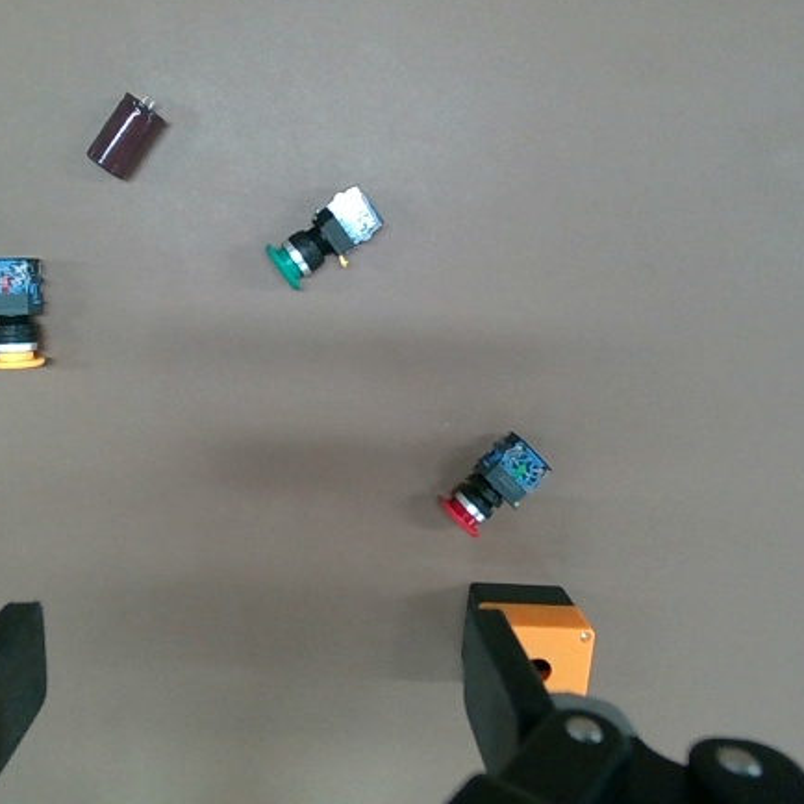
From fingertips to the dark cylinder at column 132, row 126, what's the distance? 0.397 m
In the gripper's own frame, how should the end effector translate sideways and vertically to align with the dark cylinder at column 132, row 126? 0.104 m to the left; 0.179 m up
